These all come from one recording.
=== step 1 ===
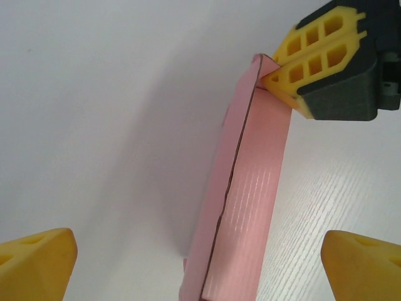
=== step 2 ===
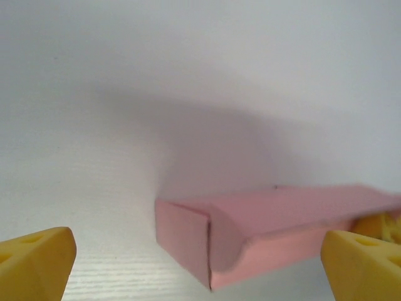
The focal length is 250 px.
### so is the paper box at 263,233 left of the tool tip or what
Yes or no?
no

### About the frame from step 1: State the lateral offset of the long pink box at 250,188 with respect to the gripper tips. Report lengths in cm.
It's 3.1 cm to the right.

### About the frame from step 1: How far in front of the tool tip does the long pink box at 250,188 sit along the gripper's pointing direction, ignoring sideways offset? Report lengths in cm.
Around 6.3 cm forward.

